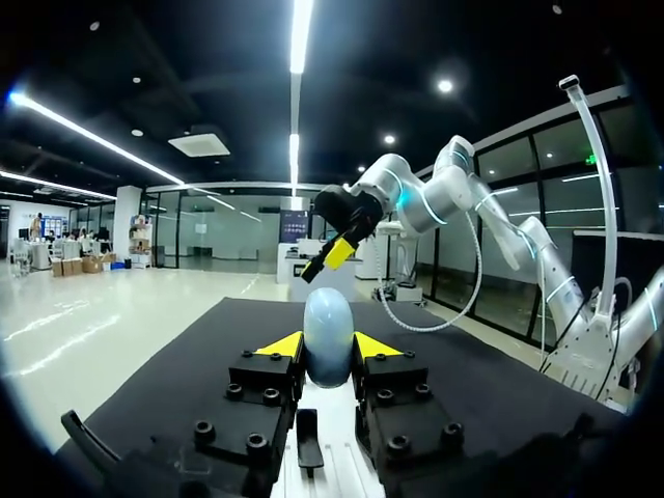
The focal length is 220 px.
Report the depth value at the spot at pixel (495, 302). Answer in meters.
2.171 meters
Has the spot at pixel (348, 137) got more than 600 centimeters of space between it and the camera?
no
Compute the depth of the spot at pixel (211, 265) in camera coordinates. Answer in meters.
4.305 meters
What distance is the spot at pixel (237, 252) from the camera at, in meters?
4.414 meters
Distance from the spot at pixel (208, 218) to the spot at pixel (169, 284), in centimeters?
190.9 centimeters
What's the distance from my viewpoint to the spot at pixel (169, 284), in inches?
116.5 inches
